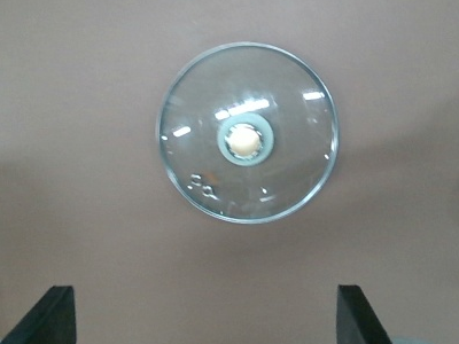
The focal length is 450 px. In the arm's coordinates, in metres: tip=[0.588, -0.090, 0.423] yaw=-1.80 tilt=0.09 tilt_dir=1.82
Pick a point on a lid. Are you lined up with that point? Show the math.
Lid: at (248, 132)
Where the gripper would land: (252, 135)
Gap right in the picture ≈ -0.005 m
Gap up in the picture ≈ 0.004 m
Picture right, in the arm's axes = (cos(yaw), sin(yaw)) = (cos(-1.80), sin(-1.80)) = (-0.227, -0.974)
Picture up, in the arm's axes = (-sin(yaw), cos(yaw)) = (0.974, -0.227)
Move = gap right × picture right + gap up × picture up = -0.005 × (-0.227, -0.974) + 0.004 × (0.974, -0.227) = (0.005, 0.004) m
Target = tip + move = (0.588, -0.090) + (0.005, 0.004) = (0.593, -0.086) m
Length of the move = √(0.005² + 0.004²) = 0.006 m
Lined up (within 0.02 m)? 0.006 < 0.02, so yes
